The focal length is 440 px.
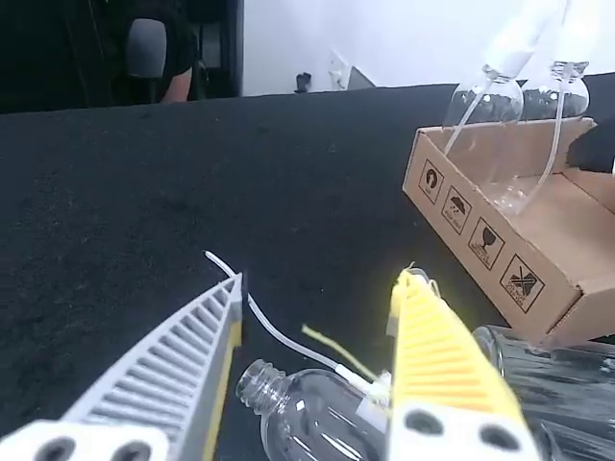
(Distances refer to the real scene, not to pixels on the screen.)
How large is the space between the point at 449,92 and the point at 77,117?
0.395 meters

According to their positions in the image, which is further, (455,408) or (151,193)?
(151,193)

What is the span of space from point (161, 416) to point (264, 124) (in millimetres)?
361

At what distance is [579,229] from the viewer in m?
0.327

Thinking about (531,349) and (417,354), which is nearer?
(417,354)

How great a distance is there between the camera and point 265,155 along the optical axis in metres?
0.376

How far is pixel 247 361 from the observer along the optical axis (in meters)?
0.223

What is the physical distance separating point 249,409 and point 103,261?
0.433 feet

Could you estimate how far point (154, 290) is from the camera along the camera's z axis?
254 mm

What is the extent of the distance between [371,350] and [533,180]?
0.235 m

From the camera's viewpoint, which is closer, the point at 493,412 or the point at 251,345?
the point at 493,412

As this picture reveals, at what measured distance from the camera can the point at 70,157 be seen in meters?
0.349

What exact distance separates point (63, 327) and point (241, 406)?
10.5 cm

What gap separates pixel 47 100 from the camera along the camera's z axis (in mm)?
678

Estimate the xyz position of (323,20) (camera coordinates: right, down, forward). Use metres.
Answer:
(0.105, -0.781, 1.681)

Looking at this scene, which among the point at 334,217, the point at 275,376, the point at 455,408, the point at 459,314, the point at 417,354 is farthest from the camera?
the point at 334,217

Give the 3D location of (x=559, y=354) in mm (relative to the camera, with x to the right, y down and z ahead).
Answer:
(138, 68, 229)

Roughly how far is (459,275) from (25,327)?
0.255m

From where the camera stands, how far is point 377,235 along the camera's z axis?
308mm

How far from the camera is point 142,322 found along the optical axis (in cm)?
23.7

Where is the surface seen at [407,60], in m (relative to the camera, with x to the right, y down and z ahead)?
(0.315, -0.461, 1.232)

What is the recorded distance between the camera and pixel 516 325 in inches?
9.94

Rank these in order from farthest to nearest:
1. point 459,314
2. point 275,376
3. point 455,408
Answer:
point 459,314 → point 275,376 → point 455,408
